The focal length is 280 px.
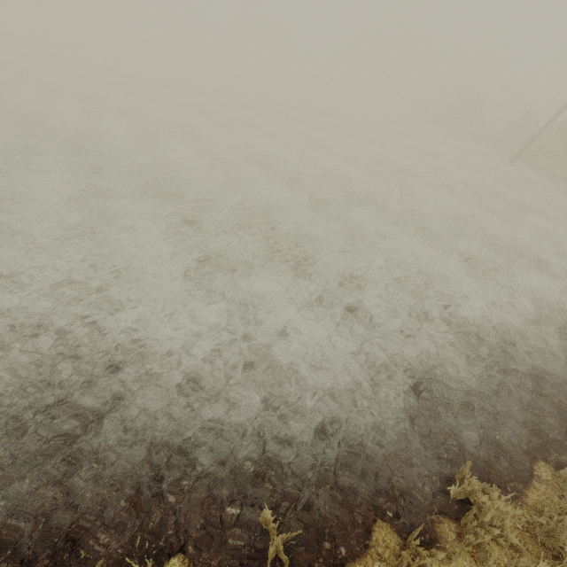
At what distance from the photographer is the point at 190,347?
4.84 metres

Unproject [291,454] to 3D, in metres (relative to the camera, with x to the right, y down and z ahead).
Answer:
(0.11, 2.21, 3.66)

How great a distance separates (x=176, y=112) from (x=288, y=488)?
2351 cm

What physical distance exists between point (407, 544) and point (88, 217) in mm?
9372

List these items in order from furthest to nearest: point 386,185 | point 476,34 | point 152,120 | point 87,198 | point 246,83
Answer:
1. point 476,34
2. point 246,83
3. point 152,120
4. point 386,185
5. point 87,198

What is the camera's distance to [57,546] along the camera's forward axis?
275 centimetres

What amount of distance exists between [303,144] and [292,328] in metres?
14.6

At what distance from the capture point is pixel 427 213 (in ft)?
35.0

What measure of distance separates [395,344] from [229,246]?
4.62 meters

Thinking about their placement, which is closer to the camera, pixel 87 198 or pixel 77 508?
pixel 77 508

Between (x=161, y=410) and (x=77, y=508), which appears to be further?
(x=161, y=410)

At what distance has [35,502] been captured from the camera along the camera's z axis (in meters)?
3.00

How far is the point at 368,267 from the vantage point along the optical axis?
7414 mm

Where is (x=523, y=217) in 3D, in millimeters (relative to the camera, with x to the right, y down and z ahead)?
(9536, -2626, 11281)

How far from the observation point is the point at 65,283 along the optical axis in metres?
5.71

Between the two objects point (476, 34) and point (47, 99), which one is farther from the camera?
point (476, 34)

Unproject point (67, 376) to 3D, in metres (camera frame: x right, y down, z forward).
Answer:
(-3.18, 1.38, 4.18)

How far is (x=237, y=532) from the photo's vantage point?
299cm

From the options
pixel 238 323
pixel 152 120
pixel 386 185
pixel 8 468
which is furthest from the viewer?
pixel 152 120

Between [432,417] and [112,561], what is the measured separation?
4239mm

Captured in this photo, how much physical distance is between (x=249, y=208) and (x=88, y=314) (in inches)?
225
